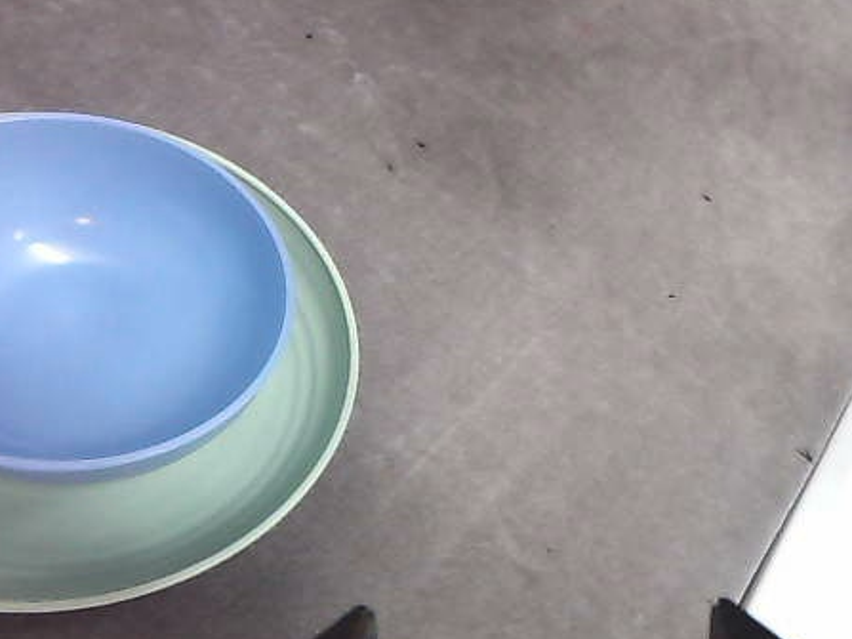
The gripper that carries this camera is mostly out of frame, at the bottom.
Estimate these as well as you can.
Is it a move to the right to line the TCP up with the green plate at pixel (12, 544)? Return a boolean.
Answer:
False
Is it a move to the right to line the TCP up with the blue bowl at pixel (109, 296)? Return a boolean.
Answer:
False
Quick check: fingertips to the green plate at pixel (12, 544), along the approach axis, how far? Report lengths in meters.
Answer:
0.126 m
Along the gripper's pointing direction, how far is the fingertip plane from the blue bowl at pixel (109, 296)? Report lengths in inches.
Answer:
7.6 in
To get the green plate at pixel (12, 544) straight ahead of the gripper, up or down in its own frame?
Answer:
Down
